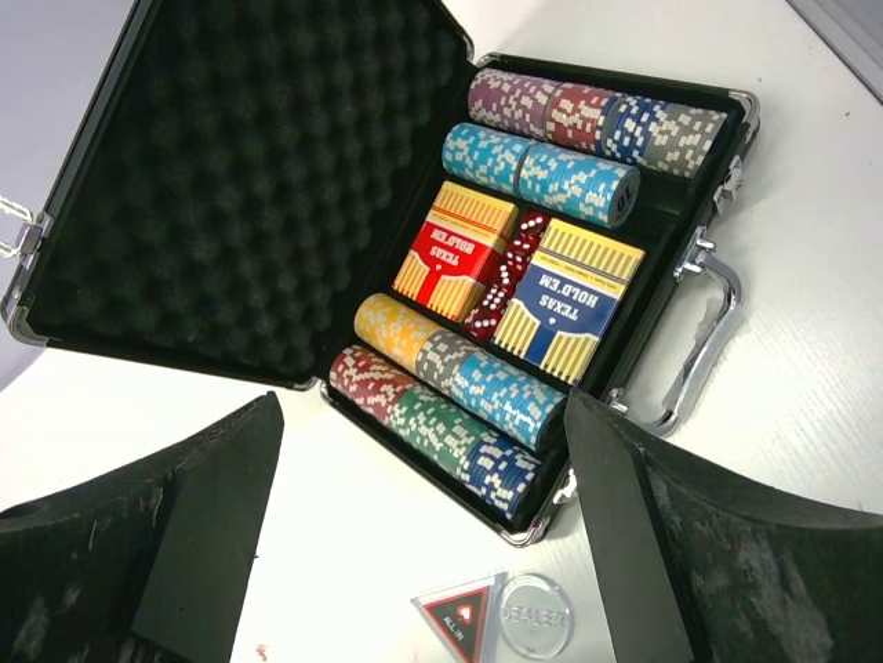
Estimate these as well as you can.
**Lateral shift needed to align the end effector with the case at (250, 180)?**
Left: 11.3 centimetres

**What is the forward (approach-axis) distance from the jaw tips to the silver handle at (700, 261)?**
14.5 centimetres

**do i go right to grab the silver handle at (700, 261)?**
Yes

**Estimate how much forward motion is left before the fingertips draw level with the case at (250, 180).**
20.8 centimetres

